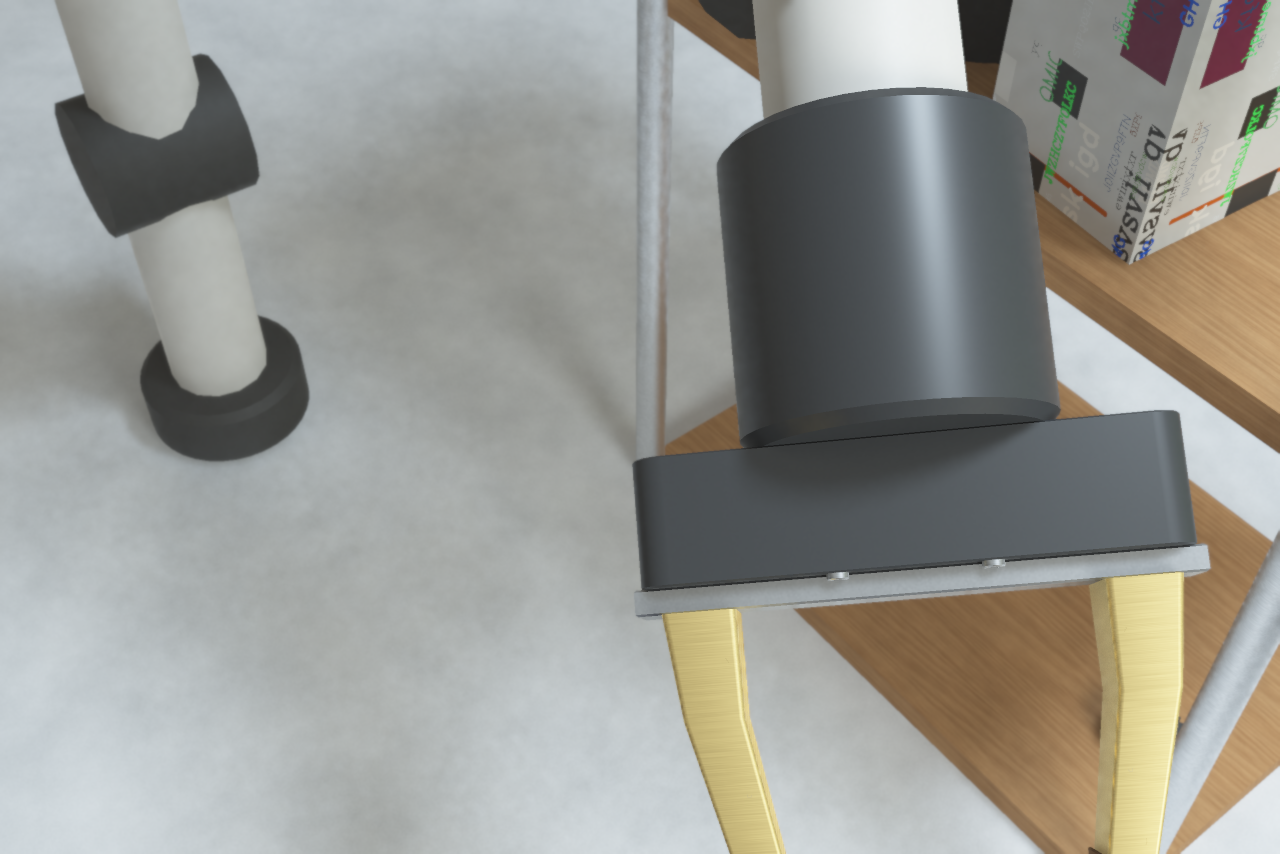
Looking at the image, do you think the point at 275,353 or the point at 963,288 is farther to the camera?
the point at 275,353

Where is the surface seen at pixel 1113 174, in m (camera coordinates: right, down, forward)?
(0.144, -0.077, 0.473)

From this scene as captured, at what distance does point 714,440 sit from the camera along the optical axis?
805 millimetres

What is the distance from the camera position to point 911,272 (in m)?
0.327

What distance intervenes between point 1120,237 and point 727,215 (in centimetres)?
17.8

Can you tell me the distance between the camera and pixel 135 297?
895 mm

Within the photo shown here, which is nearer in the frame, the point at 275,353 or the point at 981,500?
the point at 981,500

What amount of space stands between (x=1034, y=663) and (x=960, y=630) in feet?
0.119

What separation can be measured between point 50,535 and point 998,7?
1.713 ft

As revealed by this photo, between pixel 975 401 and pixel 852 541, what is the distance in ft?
0.138

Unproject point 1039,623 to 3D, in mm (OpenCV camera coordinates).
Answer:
(187, 92, 729)

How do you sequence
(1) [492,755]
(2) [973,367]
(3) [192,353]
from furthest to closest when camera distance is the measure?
(3) [192,353], (1) [492,755], (2) [973,367]

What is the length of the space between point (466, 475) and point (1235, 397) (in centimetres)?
44.1

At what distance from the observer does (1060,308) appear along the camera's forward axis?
0.891 metres

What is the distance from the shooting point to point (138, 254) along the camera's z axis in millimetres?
734

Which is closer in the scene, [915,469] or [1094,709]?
[915,469]

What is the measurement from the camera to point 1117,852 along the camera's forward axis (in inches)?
12.94

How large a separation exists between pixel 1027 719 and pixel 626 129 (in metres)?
0.480

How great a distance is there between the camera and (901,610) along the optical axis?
733 mm

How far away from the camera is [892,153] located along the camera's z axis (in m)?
0.332

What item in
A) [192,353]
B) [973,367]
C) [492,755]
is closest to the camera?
[973,367]

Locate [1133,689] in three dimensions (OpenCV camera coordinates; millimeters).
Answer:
(105, 56, 332)

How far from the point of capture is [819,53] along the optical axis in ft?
1.156
